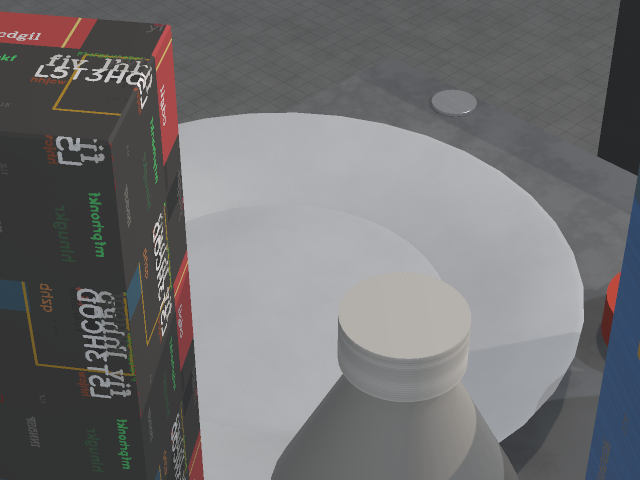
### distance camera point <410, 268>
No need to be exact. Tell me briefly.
Maybe 62 centimetres.

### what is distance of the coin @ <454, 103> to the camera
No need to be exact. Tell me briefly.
Close to 74 centimetres.

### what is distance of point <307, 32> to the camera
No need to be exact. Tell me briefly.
Roughly 251 centimetres.

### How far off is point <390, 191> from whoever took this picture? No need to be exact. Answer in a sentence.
Point <390, 191> sits about 66 centimetres away.

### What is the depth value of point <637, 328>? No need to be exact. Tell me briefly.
About 42 centimetres.

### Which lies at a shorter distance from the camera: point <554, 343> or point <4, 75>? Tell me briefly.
Point <4, 75>, by the look of it.

